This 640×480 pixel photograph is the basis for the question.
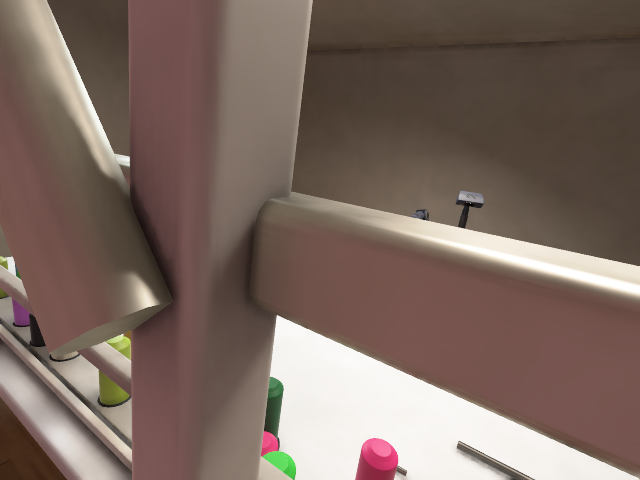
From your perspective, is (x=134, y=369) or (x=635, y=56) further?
(x=635, y=56)

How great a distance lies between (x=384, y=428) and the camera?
3.766ft

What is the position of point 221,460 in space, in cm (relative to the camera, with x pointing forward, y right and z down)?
(18.7, -5.6, 12.5)

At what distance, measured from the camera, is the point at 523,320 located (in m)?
0.11

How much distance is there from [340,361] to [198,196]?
1.48 meters

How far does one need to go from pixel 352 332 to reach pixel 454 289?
0.155ft

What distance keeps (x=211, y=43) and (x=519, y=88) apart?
4.16 m

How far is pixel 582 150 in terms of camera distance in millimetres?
3204

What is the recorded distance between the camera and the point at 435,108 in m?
3.84

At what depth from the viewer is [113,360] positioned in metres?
0.61

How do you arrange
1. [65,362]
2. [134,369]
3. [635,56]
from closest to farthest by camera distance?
[134,369]
[65,362]
[635,56]

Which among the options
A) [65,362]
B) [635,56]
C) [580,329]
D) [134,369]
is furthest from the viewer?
[635,56]

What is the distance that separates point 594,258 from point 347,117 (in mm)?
4604

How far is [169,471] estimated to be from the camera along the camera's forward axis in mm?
170

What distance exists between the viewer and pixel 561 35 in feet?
10.04

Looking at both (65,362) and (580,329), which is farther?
(65,362)

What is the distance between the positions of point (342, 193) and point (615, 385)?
15.040 ft

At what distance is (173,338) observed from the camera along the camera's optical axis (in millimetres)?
151

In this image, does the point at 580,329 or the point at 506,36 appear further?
the point at 506,36

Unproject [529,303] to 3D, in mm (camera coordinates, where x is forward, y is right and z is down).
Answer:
(106, 67, 20)

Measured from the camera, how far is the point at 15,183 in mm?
129

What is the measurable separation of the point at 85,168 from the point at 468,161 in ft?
13.47

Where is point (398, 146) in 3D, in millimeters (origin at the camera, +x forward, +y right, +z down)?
(4122, 982, -1170)
